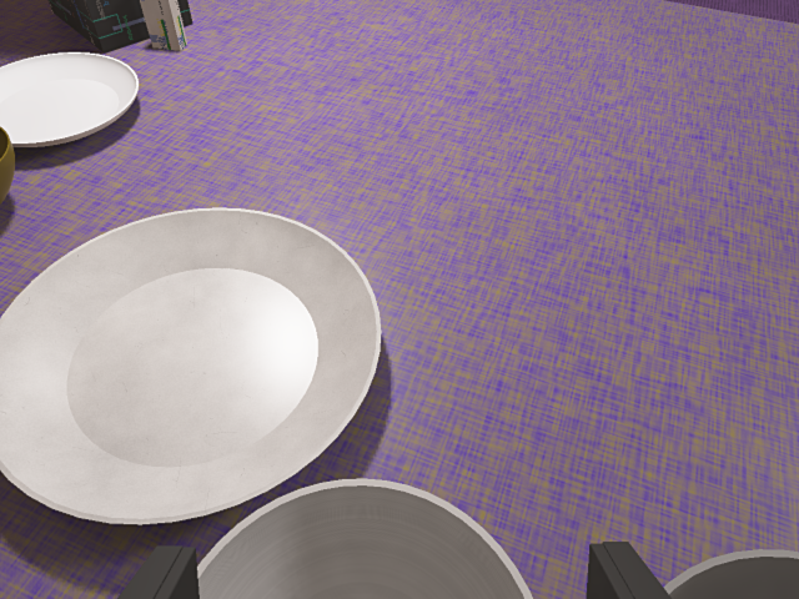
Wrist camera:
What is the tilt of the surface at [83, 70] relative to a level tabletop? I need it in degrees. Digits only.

30

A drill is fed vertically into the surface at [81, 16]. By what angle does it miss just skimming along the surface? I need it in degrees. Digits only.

0

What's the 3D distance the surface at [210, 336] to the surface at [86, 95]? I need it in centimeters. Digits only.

29.7

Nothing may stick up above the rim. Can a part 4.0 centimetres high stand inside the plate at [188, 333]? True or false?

false

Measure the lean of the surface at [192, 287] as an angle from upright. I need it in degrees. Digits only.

90

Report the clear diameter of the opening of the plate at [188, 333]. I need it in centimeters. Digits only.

20.4

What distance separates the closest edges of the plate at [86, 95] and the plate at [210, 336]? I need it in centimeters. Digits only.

12.3

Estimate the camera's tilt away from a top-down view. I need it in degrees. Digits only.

41

